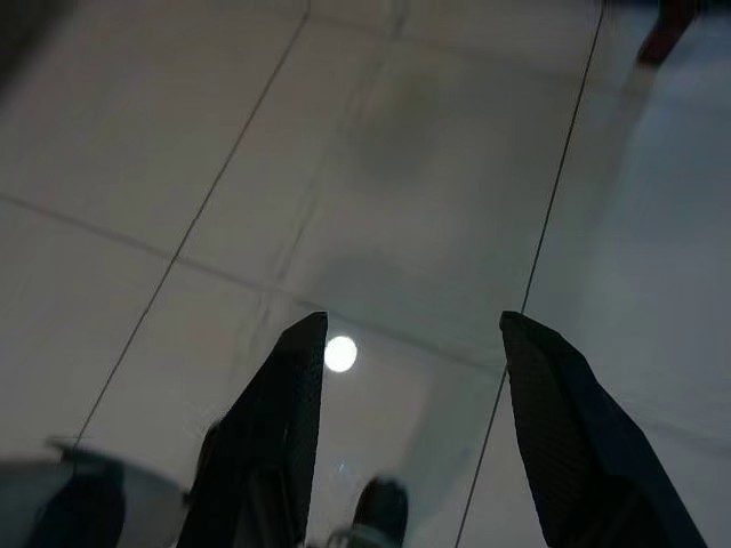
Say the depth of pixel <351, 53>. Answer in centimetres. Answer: I'd estimate 85.9 centimetres.
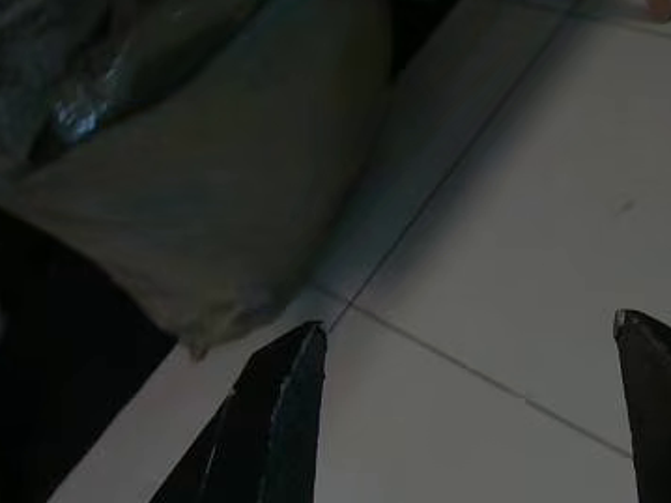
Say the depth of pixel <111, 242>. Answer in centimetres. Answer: I'd estimate 79.2 centimetres.
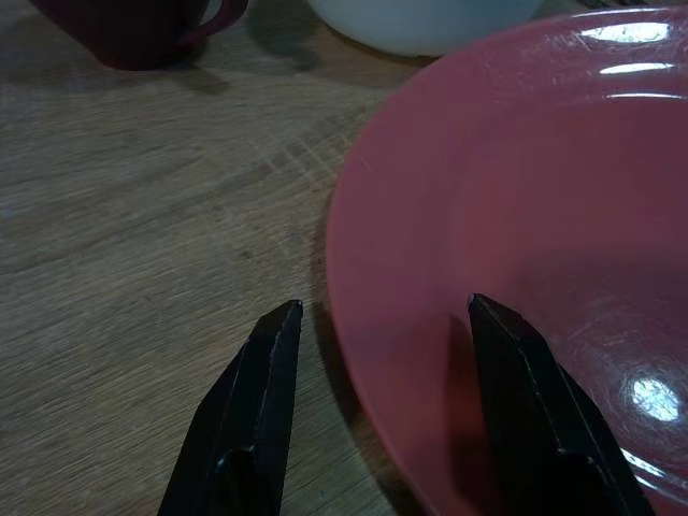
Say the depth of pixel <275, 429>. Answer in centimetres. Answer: I'd estimate 8.1 centimetres.
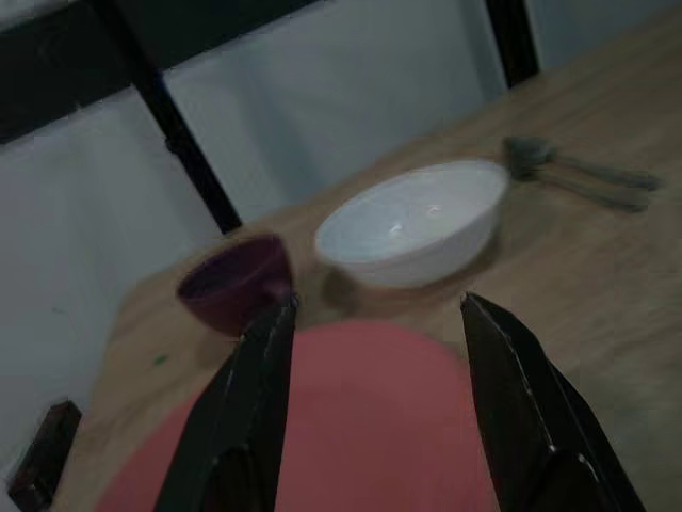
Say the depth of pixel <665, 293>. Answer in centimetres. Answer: I'd estimate 22.7 centimetres.
